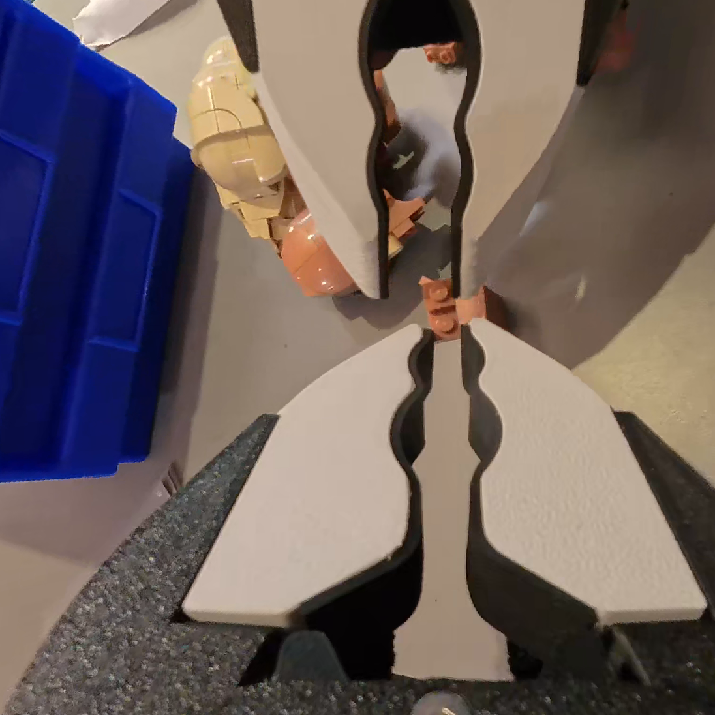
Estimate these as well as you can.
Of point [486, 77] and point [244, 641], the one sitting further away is point [486, 77].
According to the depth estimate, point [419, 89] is 0.243 metres from the camera.
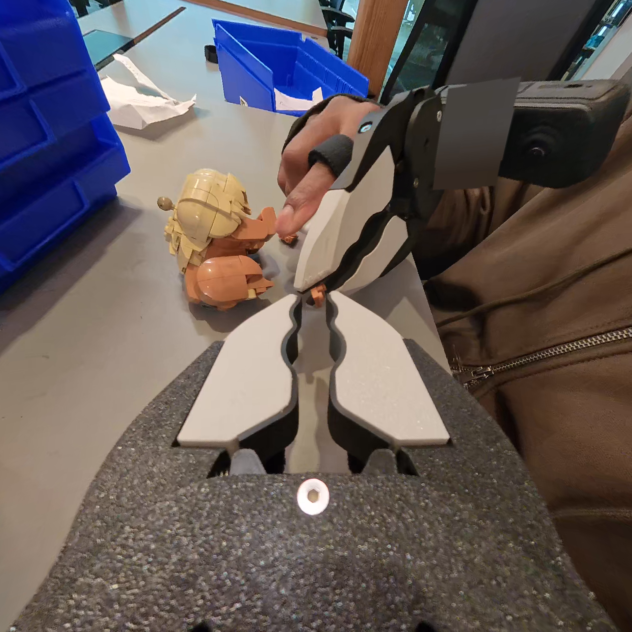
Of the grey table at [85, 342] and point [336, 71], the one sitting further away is point [336, 71].
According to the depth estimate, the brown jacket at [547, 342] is 0.203 metres from the camera.
